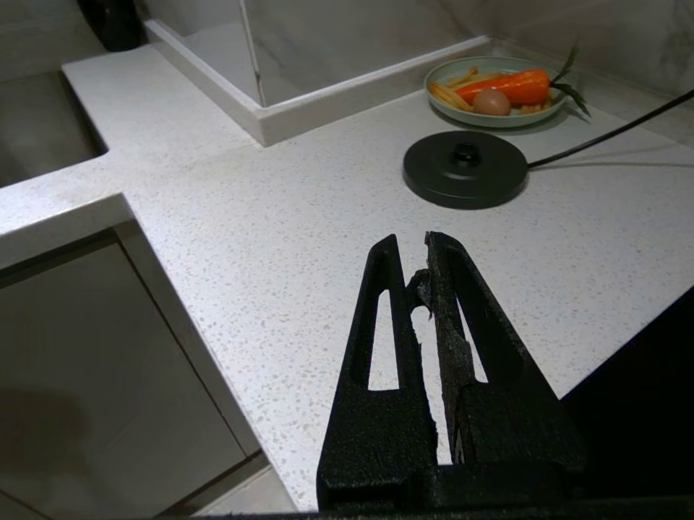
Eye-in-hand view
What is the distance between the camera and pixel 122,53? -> 0.867 m.
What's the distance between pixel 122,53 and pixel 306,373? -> 0.783 m.
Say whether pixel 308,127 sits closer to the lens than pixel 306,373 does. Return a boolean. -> False
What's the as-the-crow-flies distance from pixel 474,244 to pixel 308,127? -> 0.295 m.
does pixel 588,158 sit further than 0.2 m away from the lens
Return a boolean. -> True
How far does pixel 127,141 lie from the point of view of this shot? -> 0.634 m.
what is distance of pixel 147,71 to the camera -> 0.801 m.
